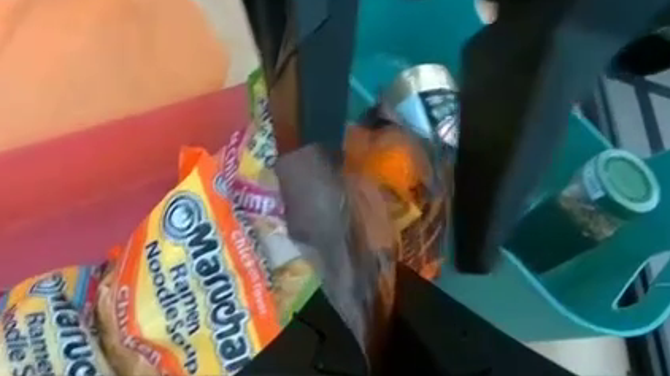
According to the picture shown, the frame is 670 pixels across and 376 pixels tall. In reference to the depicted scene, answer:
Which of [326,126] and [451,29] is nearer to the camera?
[326,126]

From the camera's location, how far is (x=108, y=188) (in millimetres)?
317

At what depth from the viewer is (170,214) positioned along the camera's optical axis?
24.0 centimetres

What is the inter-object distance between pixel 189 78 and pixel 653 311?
1.054ft

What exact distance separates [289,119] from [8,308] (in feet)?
0.67

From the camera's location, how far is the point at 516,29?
0.409ft

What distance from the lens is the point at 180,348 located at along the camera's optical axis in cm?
22.3

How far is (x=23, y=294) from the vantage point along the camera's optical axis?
23.7cm

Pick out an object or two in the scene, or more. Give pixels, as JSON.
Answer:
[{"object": "packet", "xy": [358, 221]}]

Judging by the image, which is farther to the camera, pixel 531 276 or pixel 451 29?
pixel 451 29

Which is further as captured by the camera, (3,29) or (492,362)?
(3,29)

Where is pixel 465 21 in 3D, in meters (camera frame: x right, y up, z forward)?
(0.102, 0.131, 0.402)

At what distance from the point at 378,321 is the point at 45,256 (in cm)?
27.4

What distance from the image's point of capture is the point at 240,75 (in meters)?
0.40

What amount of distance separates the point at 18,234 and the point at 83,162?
6.1 cm

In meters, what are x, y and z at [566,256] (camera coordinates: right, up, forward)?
(0.155, -0.046, 0.348)

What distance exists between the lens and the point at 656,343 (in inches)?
15.01

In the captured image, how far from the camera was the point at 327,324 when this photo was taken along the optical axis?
7.1cm
